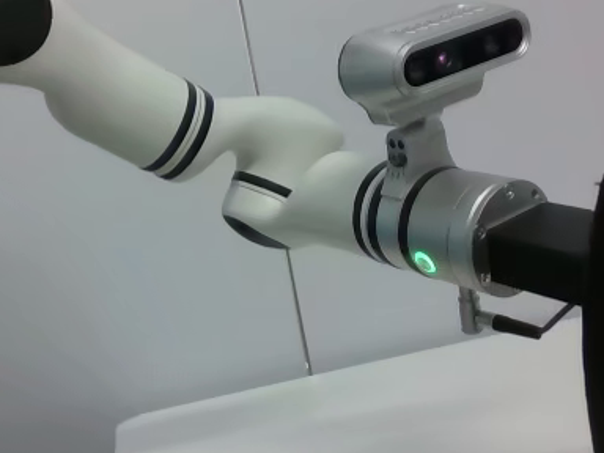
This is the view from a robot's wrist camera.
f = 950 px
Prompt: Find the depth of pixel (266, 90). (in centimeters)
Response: Its depth is about 88.1 cm.

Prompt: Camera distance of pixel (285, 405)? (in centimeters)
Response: That's 84.2 cm.

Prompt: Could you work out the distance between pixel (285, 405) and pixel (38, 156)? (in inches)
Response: Close to 12.4 in.

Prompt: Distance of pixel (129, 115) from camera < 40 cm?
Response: No.

